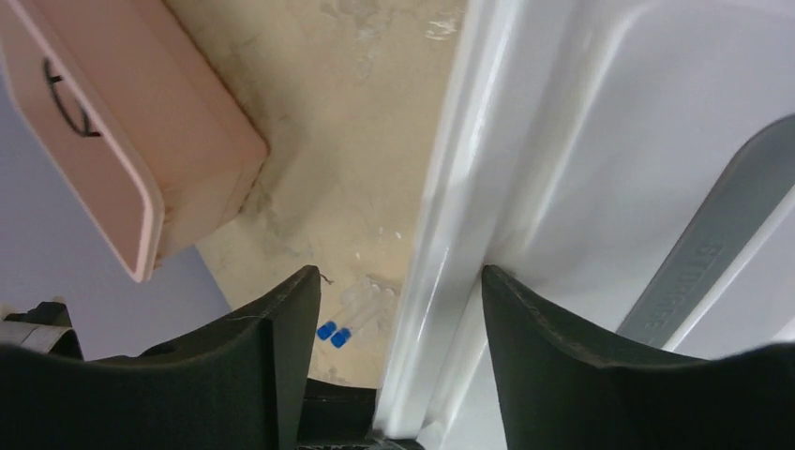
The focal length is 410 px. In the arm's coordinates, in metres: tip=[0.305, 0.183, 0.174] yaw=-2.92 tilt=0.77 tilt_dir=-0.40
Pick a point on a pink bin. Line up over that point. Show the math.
Pink bin: pixel (153, 142)
Spot straight below the gripper: (559, 163)
Error right in the picture ≈ -0.316 m
Error up in the picture ≈ -0.012 m (measured parallel to the ground, though from here the point appears above the landing spot)
Picture right, in the arm's axes = (cos(yaw), sin(yaw)) = (cos(-2.92), sin(-2.92)) = (-0.976, -0.220)
Picture up, in the arm's axes = (-sin(yaw), cos(yaw)) = (0.220, -0.976)
Move = error right × picture right + error up × picture up = -0.316 × (-0.976, -0.220) + (-0.012) × (0.220, -0.976) = (0.306, 0.081) m
Goal = tip + move = (0.305, 0.183) + (0.306, 0.081) = (0.611, 0.264) m
Distance to move = √(0.306² + 0.081²) = 0.317 m
Lined up to begin with (within 0.02 m)? 0.317 ≥ 0.02, so no
